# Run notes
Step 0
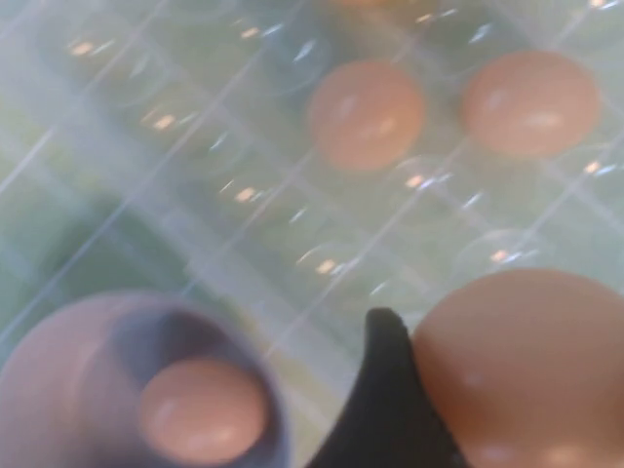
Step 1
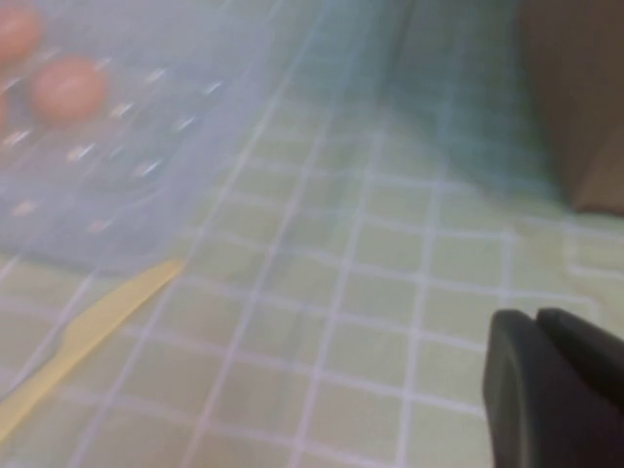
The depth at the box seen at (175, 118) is 45.1 cm.
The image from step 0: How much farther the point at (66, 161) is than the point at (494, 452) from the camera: 18.2 cm.
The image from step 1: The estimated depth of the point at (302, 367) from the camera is 30.8 cm.
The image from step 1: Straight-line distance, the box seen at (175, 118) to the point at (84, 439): 25.7 cm.
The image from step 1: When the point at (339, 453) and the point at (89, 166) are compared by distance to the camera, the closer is the point at (339, 453).
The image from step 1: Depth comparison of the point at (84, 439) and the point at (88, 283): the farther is the point at (88, 283).
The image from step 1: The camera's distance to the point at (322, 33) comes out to 57.2 cm.
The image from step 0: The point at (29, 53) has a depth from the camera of 27.5 cm.
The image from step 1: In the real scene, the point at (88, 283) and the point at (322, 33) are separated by 35.3 cm, point to point.
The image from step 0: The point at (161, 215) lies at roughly 27.1 cm from the camera.
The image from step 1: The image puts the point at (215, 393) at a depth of 29.4 cm.
